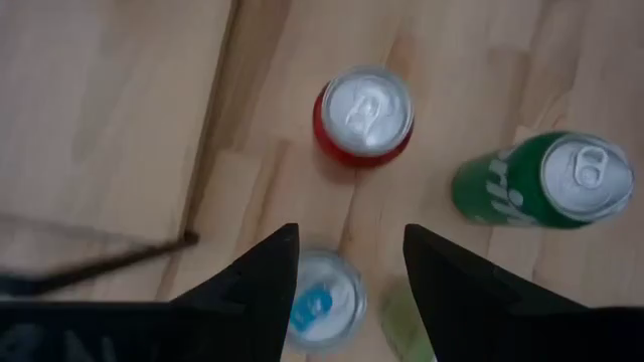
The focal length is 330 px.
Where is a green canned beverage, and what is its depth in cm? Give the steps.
Pixel: (555, 182)
Endpoints: (543, 134), (543, 225)
Size in pixels = 225 - 134 = 91 px
True size ≈ 5.7 cm
Distance = focal length * true size / size in pixels = 330 * 5.7 / 91 = 20.7 cm
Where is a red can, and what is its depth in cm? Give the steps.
Pixel: (363, 110)
Endpoints: (363, 66), (363, 166)
Size in pixels = 166 - 66 = 100 px
True size ≈ 5.9 cm
Distance = focal length * true size / size in pixels = 330 * 5.9 / 100 = 19.5 cm
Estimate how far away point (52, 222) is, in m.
0.25
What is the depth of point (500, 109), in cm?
32.1
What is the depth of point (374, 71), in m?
0.19
